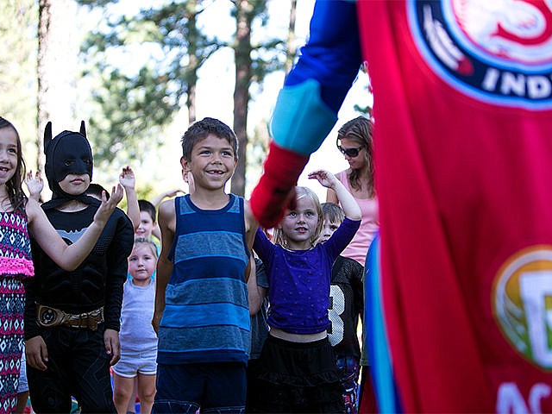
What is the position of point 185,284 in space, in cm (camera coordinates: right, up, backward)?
(-44, -38, -415)

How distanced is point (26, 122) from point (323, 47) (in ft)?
129

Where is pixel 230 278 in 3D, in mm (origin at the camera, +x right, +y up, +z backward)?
(-225, -353, -4178)

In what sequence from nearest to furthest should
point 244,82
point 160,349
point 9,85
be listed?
point 160,349 < point 244,82 < point 9,85

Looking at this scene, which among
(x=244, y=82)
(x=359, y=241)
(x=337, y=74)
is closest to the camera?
(x=337, y=74)

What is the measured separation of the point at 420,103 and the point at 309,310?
3.29 metres

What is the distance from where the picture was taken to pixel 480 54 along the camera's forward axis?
1522 millimetres

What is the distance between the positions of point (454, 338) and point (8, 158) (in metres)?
3.38

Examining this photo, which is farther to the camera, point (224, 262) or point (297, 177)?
point (224, 262)

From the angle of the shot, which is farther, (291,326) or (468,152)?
(291,326)

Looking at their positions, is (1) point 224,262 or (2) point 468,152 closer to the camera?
(2) point 468,152

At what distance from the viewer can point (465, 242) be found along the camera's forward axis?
1.47 m

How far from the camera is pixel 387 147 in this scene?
1.51m

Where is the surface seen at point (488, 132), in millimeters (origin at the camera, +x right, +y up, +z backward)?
(372, 131, -1478)

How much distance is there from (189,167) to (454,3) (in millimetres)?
3118

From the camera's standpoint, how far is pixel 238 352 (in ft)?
13.5

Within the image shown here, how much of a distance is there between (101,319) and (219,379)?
899 millimetres

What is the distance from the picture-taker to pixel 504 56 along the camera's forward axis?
1.52 meters

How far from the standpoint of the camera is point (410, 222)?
146 cm

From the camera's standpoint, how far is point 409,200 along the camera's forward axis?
4.83ft

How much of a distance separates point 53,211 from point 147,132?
81.2 feet

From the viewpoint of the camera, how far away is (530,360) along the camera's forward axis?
4.70ft

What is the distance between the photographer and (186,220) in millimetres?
4258
